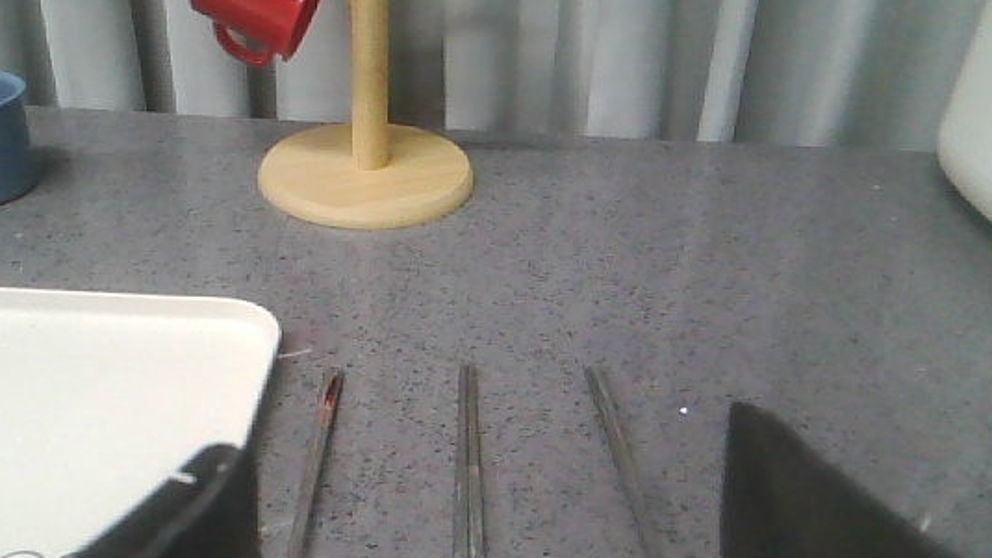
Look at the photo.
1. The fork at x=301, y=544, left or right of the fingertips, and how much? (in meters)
left 0.075m
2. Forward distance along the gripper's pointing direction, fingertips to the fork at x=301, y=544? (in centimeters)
20.3cm
